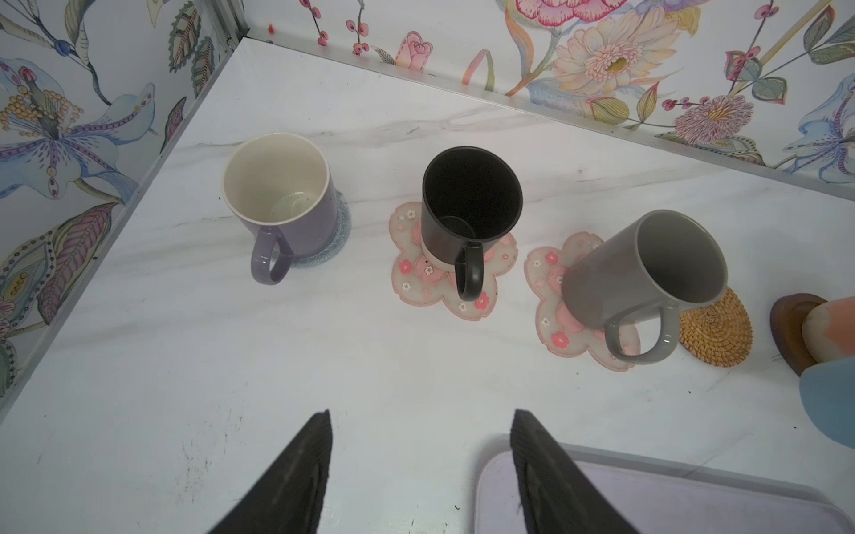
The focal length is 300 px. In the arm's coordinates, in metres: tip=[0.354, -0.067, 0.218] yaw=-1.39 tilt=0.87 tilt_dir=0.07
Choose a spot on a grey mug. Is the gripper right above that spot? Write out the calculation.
Grey mug: at (647, 277)
Where the gripper would land: (395, 407)
Gap right in the picture ≈ 0.187 m
Gap up in the picture ≈ 0.089 m
Picture right, in the arm's axes = (cos(yaw), sin(yaw)) = (cos(-1.39), sin(-1.39)) = (0.180, -0.984)
Picture up, in the arm's axes = (-sin(yaw), cos(yaw)) = (0.984, 0.180)
Move = gap right × picture right + gap up × picture up = 0.187 × (0.180, -0.984) + 0.089 × (0.984, 0.180) = (0.121, -0.168) m
Goal = tip + move = (0.354, -0.067) + (0.121, -0.168) = (0.475, -0.235) m
Length of the move = √(0.121² + (-0.168)²) = 0.207 m
Lined up (within 0.02 m)? 0.207 ≥ 0.02, so no
